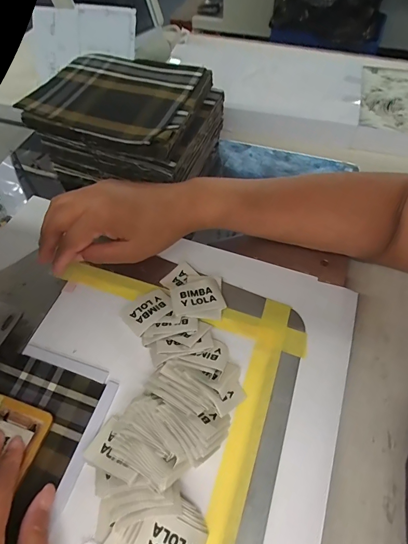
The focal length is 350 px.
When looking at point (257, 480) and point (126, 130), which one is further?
point (126, 130)

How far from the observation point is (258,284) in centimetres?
35.4

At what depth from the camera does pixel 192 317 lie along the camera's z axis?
321mm

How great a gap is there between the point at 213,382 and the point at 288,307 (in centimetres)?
10.8

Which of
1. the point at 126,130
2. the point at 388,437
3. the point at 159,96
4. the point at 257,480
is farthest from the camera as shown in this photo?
the point at 159,96

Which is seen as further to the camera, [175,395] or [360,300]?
[360,300]

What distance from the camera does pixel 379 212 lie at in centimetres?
32.7

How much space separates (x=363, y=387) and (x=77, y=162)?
37.7 cm

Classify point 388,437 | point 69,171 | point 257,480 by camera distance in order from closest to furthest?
point 257,480 → point 388,437 → point 69,171

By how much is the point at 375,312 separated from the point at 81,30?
0.535 metres

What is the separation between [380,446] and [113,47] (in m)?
0.575

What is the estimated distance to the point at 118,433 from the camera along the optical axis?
0.857 feet

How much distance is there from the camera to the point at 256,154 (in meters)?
0.462

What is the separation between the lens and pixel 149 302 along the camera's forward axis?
333 millimetres

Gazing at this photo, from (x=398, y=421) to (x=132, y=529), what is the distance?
22.8cm

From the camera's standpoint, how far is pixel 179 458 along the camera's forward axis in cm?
24.5

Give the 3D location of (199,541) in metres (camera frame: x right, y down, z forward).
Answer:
(-0.003, 0.182, 0.235)

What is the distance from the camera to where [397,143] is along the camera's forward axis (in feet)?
1.582

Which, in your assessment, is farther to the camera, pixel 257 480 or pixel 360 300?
pixel 360 300

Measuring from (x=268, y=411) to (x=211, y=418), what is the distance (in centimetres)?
4.9

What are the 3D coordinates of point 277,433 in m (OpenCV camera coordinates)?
(0.060, 0.130, 0.282)

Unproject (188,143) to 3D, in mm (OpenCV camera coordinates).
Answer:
(-16, -133, 360)

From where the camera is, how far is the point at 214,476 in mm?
263
